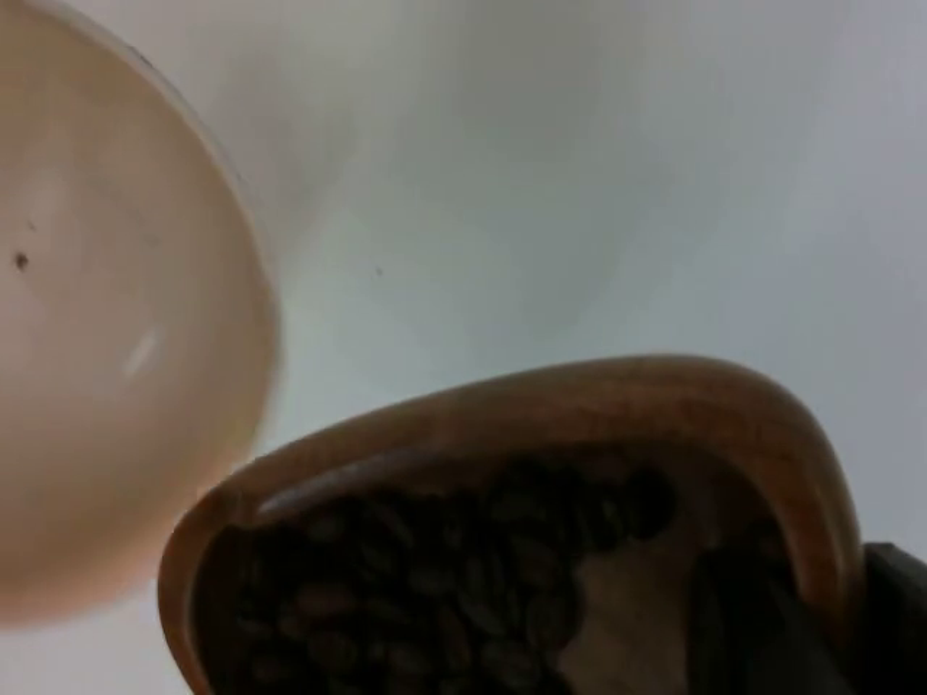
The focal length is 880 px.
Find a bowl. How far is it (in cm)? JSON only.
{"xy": [116, 333], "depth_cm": 33.4}
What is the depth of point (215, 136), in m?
0.330
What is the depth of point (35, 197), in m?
0.326
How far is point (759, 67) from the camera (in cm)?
33.8
